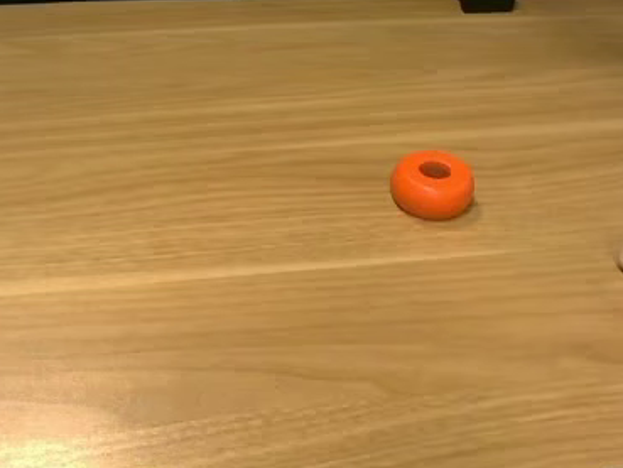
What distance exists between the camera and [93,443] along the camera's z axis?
232 millimetres

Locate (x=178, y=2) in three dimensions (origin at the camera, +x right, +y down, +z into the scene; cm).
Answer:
(-11.4, -19.6, 56.9)

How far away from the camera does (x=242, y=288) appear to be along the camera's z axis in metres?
0.303

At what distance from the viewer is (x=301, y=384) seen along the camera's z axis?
26.2 cm

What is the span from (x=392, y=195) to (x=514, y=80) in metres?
0.188

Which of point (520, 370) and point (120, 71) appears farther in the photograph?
point (120, 71)

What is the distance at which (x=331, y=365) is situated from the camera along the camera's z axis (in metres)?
0.270

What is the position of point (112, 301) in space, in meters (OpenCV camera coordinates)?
(-0.089, 0.030, 0.290)

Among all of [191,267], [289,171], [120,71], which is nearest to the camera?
[191,267]

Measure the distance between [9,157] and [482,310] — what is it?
0.894 feet

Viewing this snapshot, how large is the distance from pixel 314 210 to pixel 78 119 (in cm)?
16.9

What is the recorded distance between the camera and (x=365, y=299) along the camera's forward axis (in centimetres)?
30.3

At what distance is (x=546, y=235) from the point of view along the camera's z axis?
34.9cm

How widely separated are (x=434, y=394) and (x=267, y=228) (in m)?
0.123

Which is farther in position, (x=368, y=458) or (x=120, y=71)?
(x=120, y=71)

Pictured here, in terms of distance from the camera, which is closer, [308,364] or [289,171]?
[308,364]

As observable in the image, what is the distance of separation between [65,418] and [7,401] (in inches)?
0.99

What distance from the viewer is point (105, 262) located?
0.309 metres

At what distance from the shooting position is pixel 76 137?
15.53 inches

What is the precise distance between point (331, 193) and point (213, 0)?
292 millimetres

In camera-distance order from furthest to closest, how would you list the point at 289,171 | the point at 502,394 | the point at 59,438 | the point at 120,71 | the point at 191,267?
the point at 120,71 → the point at 289,171 → the point at 191,267 → the point at 502,394 → the point at 59,438

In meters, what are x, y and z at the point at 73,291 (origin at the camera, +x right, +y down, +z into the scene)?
(-0.108, 0.026, 0.293)

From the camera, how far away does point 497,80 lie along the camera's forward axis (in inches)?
19.23
